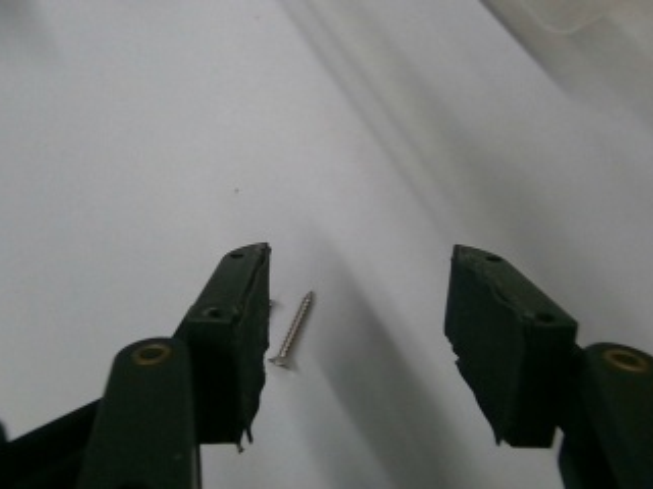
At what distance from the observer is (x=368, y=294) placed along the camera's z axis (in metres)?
0.14

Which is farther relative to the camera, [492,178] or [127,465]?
[492,178]

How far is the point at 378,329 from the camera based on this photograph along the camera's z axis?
0.442 ft

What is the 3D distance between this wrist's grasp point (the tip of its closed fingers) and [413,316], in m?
0.03

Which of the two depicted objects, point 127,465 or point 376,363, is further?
point 376,363

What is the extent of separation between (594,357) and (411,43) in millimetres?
133

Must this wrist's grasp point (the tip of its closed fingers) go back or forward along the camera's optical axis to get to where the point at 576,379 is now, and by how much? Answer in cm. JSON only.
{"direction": "back", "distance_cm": 4.6}

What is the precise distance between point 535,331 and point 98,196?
14.4 centimetres

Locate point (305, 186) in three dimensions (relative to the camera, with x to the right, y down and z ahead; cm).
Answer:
(-0.7, -2.0, 14.9)

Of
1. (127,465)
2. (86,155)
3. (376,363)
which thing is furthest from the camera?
(86,155)

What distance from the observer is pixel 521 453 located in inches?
4.84

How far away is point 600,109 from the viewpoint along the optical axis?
0.495ft

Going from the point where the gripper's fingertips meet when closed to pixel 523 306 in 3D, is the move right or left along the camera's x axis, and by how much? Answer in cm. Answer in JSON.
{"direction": "right", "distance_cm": 2.6}

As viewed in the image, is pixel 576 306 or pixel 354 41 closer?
pixel 576 306

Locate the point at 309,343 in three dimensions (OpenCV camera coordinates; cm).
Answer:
(-0.5, 3.0, 13.5)

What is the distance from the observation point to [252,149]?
0.507 feet

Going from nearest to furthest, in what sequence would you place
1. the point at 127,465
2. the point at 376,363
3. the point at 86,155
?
the point at 127,465, the point at 376,363, the point at 86,155

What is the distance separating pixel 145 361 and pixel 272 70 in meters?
0.13

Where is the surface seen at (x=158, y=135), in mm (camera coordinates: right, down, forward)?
(-61, -40, 159)

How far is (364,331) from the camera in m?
0.14

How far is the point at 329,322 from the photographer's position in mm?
136

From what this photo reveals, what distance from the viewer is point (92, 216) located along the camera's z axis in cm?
15.1

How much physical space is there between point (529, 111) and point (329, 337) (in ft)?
0.34

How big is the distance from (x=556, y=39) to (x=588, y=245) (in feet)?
0.25

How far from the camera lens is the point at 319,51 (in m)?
0.16

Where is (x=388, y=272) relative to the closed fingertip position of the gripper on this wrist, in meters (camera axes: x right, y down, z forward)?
(0.013, 0.000, 0.027)

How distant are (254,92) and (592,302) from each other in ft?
0.43
